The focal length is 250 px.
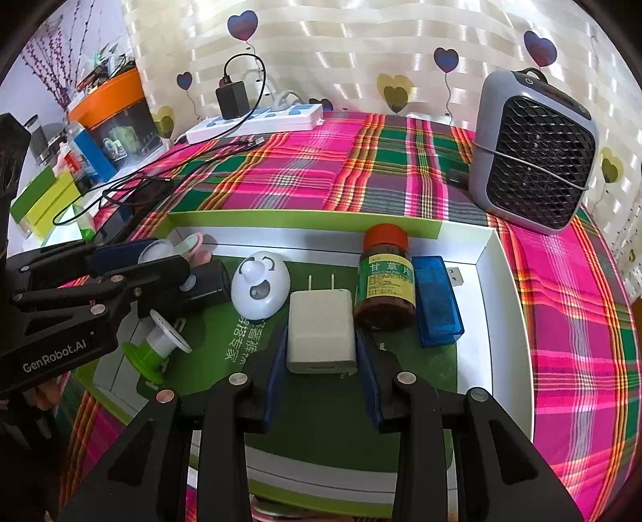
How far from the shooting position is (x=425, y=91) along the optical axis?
30.0 centimetres

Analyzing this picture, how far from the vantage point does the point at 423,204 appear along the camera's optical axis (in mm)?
191

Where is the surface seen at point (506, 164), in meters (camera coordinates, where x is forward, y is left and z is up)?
(0.134, -0.141, 0.079)

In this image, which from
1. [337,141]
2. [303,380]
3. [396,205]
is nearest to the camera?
[303,380]

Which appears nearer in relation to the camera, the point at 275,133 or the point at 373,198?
the point at 373,198

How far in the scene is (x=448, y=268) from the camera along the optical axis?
139 millimetres

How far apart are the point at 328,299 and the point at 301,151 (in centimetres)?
22.4

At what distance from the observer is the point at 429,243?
5.60 inches

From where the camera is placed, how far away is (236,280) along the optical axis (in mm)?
138

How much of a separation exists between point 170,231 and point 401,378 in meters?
0.191

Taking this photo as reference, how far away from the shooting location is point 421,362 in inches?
4.51

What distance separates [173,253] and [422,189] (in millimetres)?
205

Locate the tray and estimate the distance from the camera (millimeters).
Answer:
(502,289), 109 millimeters

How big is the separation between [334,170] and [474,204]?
0.465ft

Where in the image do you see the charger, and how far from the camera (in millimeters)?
(321, 331), 111 millimeters

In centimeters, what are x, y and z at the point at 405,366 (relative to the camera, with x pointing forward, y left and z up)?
(11.5, -4.4, -5.0)

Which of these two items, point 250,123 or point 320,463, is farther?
point 250,123

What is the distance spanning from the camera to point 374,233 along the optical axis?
0.138 meters

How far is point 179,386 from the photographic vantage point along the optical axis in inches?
4.56
